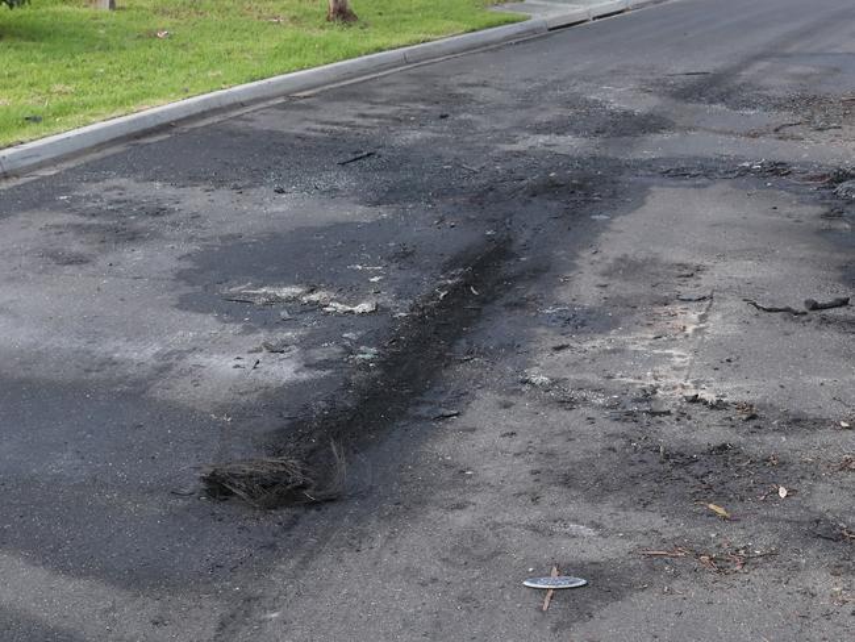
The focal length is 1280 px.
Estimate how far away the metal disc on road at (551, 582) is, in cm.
471.5
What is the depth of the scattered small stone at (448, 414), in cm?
621.1
